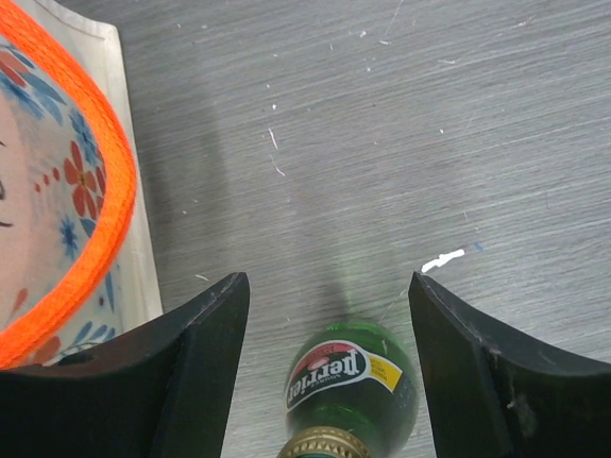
Prompt: Tell me how far the end effector's fingertips are from the bottle seen at column 351, row 396.
Response: About 1.5 in.

